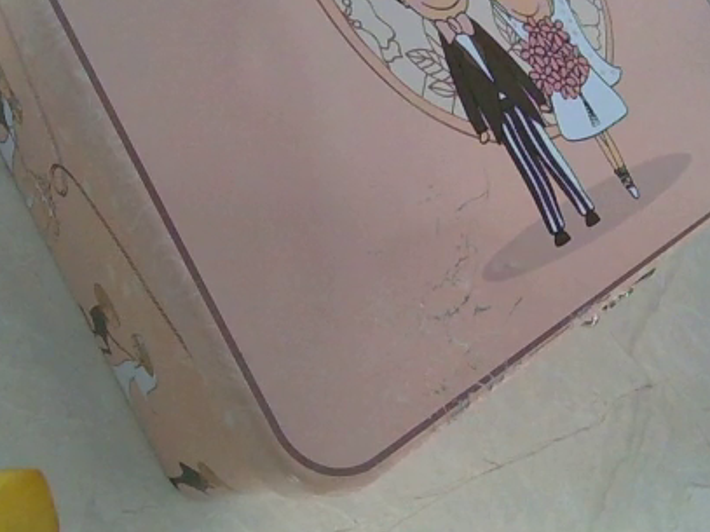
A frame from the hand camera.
Please estimate how far point (667, 299) lies from point (539, 255).
A: 19 cm B: 10 cm C: 5 cm
A: 19 cm
What's the camera's distance to point (65, 14)?
A: 13 cm B: 3 cm C: 7 cm D: 2 cm
A: 13 cm
What depth does the camera see point (428, 377) at?
A: 9 cm B: 24 cm C: 14 cm
C: 14 cm
Could you check which is nearer to the camera, point (667, 299) or point (225, 515)?
A: point (667, 299) B: point (225, 515)
B: point (225, 515)
What's the z-distance of point (513, 173) from the camera?
A: 10 cm B: 17 cm
B: 17 cm
What is the depth value of point (166, 168)?
A: 6 cm B: 13 cm
B: 13 cm
How far from the camera would you say point (539, 255) is?
A: 17 cm B: 8 cm C: 5 cm D: 11 cm
A: 17 cm
Distance of point (513, 173) relative to point (166, 168)?
A: 4 cm B: 9 cm C: 6 cm
B: 9 cm
